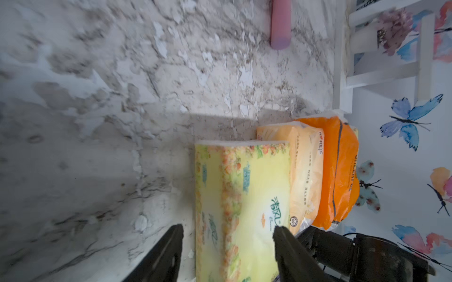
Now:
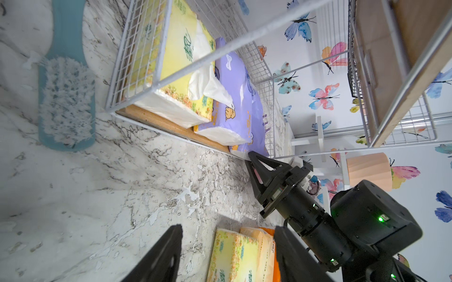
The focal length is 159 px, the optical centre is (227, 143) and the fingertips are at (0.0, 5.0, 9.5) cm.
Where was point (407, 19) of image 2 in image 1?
out of view
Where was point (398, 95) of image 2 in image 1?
out of view
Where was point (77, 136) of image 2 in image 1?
out of view
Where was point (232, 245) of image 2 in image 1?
[220, 173]
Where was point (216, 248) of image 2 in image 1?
[198, 177]
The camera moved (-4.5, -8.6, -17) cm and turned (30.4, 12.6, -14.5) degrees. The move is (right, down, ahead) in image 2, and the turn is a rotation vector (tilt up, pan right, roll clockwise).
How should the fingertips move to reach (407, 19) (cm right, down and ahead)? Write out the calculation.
In image 1: out of view, so can't triangulate
Depth ≈ 11.5 cm
Right of the camera ≈ 13.0 cm
Down from the camera ≈ -8.5 cm
From the fingertips = (right, down, depth) - fingertips = (13.0, -8.5, 11.5) - (0.0, 5.0, 9.5) = (13.0, -13.5, 2.0) cm
Between the fingers? no
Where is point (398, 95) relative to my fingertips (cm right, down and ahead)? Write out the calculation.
In image 1: out of view, so can't triangulate
Depth ≈ 12.9 cm
Right of the camera ≈ 13.9 cm
Down from the camera ≈ -3.7 cm
From the fingertips = (right, down, depth) - fingertips = (13.9, -3.7, 12.9) - (0.0, 5.0, 9.5) = (13.9, -8.7, 3.4) cm
Between the fingers? no
